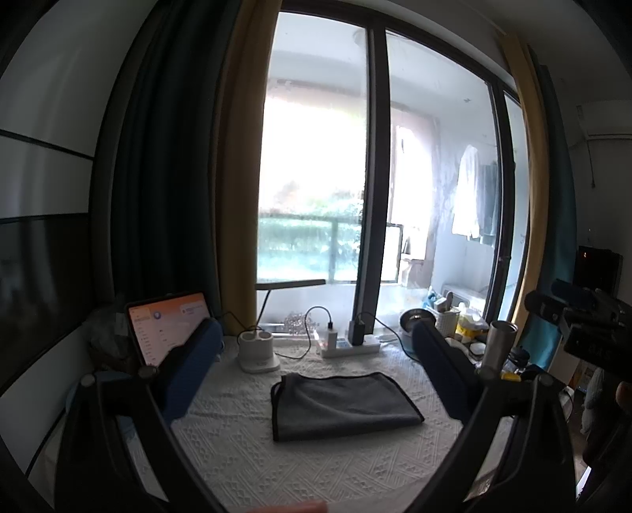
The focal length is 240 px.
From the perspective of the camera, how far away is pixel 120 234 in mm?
495

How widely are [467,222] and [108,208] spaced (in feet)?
4.563

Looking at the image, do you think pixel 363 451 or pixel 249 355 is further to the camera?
pixel 249 355

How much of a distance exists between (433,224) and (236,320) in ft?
2.789

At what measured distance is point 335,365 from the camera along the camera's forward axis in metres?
0.618

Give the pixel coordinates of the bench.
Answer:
(316, 466)

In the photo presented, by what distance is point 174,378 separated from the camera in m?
0.067

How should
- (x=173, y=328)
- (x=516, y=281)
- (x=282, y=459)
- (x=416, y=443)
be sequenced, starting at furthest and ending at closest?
(x=516, y=281)
(x=173, y=328)
(x=416, y=443)
(x=282, y=459)

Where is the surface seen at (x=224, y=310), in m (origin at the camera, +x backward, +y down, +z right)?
(-0.682, 0.163, -0.266)

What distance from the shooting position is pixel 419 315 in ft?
2.328

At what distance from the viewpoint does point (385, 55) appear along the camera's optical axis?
71.7cm

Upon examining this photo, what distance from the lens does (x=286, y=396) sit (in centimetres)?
44.8

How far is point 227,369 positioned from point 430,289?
892 millimetres

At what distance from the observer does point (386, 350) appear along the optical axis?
27.77 inches

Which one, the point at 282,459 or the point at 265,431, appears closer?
the point at 282,459

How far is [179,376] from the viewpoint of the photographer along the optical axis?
0.070m

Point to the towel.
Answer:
[340, 403]

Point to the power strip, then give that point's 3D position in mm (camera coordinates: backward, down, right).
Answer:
(350, 347), at (-674, 270, 108)

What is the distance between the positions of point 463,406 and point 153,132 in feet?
2.422

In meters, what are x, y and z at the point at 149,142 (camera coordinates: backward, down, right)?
(-0.484, -0.302, -0.438)
